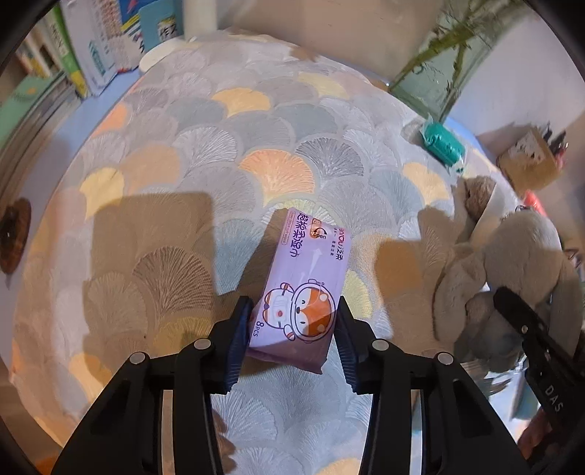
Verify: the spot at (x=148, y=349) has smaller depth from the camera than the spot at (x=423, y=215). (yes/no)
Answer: Yes
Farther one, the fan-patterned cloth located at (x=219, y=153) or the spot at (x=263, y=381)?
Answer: The fan-patterned cloth located at (x=219, y=153).
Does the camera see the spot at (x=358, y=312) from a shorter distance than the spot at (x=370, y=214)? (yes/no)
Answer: Yes
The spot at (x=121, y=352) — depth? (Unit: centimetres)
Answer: Approximately 10.4 cm.
